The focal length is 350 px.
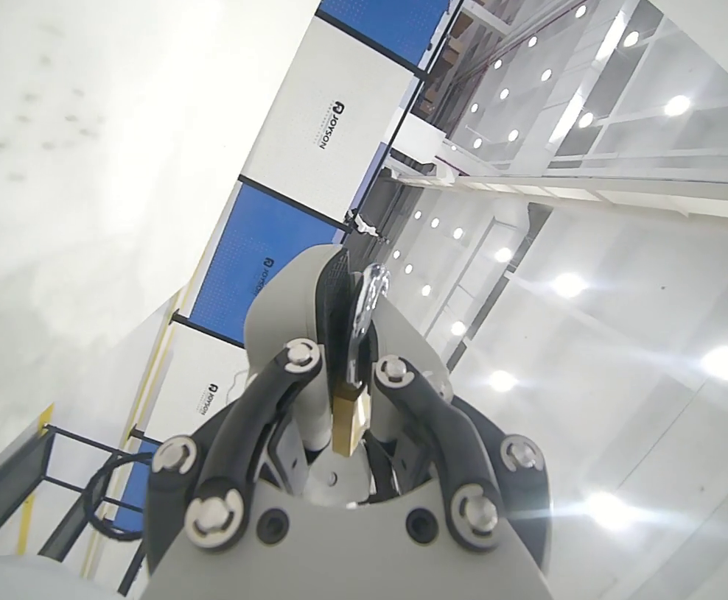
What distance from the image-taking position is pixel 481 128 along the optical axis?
10.144m

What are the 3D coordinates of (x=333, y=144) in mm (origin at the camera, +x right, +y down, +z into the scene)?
(-263, -1342, 2962)

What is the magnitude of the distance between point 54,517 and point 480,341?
825.0 centimetres

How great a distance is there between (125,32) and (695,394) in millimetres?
6968

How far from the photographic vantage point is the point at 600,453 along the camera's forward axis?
575.1cm

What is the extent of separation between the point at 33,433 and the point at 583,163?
888.5 centimetres

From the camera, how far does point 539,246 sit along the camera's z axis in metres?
7.908

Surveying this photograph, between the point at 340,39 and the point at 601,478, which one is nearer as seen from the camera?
the point at 340,39

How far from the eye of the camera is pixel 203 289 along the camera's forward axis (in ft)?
11.244

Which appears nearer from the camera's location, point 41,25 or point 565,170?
point 41,25

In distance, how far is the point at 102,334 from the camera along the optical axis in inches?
14.55

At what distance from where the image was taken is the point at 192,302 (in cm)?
348.8

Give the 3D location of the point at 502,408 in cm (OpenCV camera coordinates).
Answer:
(301.1, 237.5, 777.5)

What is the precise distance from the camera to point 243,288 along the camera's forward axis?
3.386 m

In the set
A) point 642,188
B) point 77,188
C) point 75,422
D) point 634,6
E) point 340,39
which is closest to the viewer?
point 77,188

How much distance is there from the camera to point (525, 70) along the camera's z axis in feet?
29.463

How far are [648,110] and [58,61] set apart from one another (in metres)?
8.365

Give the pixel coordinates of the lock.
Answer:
(348, 420)
